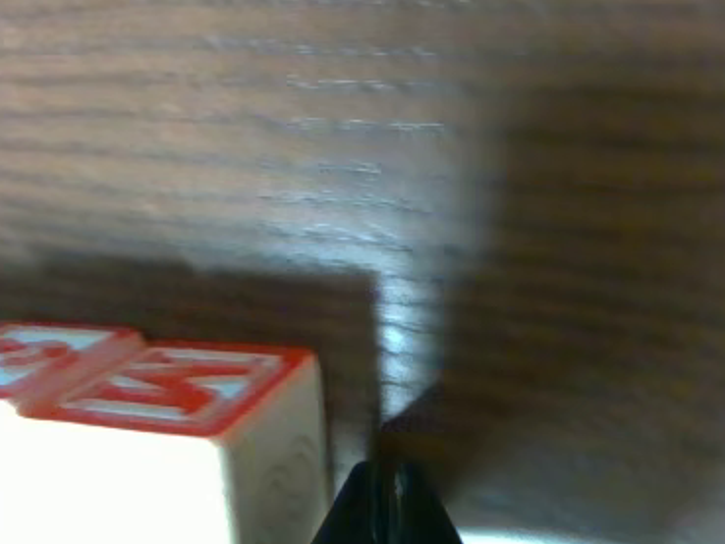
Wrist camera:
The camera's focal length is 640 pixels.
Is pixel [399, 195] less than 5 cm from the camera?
No
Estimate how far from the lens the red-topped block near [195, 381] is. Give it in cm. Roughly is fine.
The red-topped block near [195, 381] sits about 9 cm away.
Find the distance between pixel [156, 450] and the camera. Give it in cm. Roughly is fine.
It's 7 cm away.
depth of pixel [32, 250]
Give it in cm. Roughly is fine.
11 cm, roughly.
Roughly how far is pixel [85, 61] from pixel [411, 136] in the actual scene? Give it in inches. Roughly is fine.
Approximately 2 in.
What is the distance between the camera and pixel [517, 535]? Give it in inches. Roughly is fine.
It's about 4 in away.
